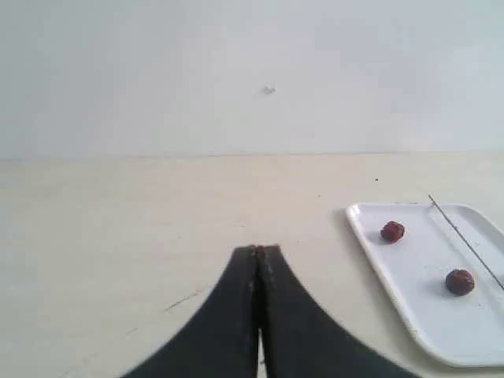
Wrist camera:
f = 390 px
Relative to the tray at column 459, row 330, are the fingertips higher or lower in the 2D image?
In the 2D image, the fingertips appear higher than the tray at column 459, row 330.
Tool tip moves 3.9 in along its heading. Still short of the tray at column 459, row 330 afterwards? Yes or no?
Yes.
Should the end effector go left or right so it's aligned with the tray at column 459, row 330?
I'd say right.
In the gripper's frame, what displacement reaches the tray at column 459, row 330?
It's 7.7 in right, 7.8 in down and 7.6 in forward.
